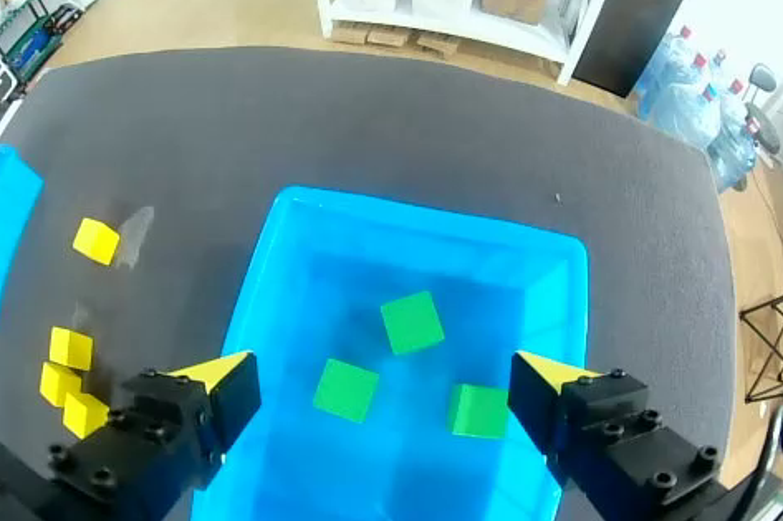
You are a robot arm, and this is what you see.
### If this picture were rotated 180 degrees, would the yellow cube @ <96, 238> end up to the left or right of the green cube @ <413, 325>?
right

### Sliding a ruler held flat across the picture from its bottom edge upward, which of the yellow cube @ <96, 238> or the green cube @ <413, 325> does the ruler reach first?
the green cube

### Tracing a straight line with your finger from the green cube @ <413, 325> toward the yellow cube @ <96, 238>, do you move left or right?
left

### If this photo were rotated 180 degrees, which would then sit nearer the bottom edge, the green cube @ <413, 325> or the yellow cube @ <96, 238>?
the yellow cube

